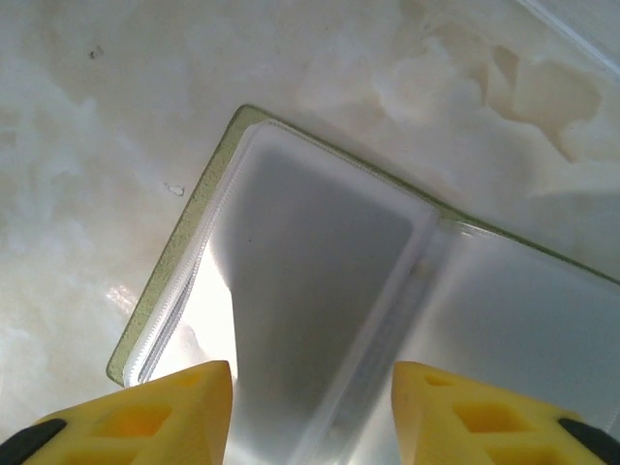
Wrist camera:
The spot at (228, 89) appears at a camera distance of 13.2 centimeters.
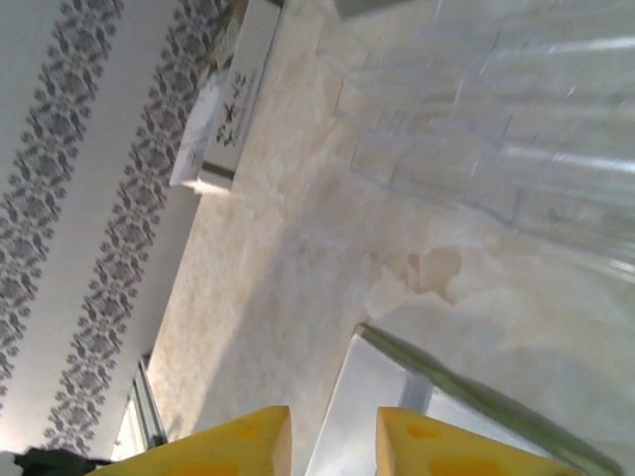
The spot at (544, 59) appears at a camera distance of 21.1 centimeters.
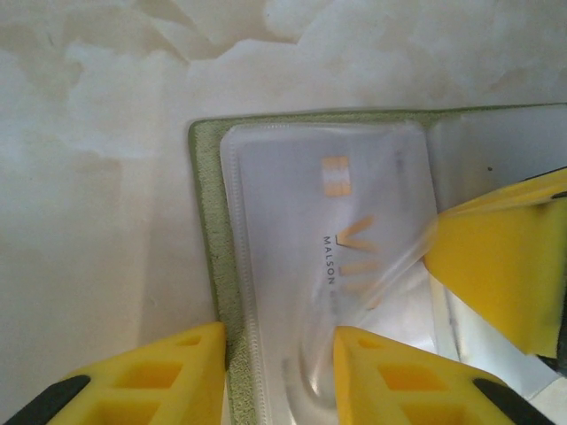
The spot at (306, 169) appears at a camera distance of 10.1 centimeters.
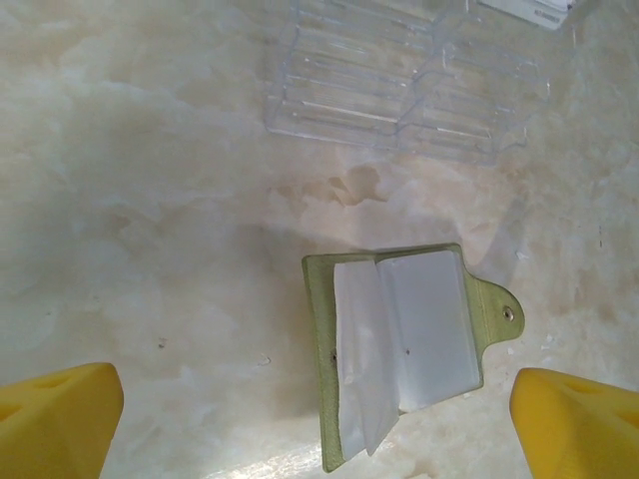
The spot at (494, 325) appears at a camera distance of 28.1 centimeters.
